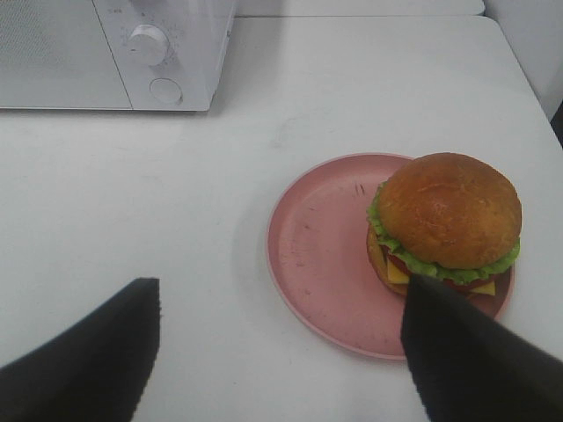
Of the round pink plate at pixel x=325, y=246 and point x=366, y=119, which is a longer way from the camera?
The more distant is point x=366, y=119.
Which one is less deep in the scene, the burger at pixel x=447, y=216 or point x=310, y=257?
The burger at pixel x=447, y=216, it seems.
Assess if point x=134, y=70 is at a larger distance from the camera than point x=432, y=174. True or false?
True.
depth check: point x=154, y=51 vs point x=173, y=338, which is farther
The farther one is point x=154, y=51.
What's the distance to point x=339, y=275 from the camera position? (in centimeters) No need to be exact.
Around 39 centimeters.
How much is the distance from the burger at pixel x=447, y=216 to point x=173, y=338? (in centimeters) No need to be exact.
I get 24 centimeters.
